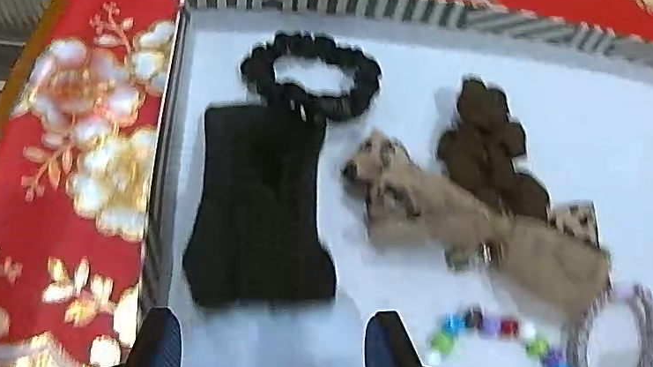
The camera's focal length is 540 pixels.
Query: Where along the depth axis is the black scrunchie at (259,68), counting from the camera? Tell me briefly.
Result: Along the camera's viewing axis, the black scrunchie at (259,68) is 25.2 centimeters out.
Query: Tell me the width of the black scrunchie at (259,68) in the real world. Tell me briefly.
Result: A grasp on the black scrunchie at (259,68) requires a jaw opening of about 6.3 centimeters.
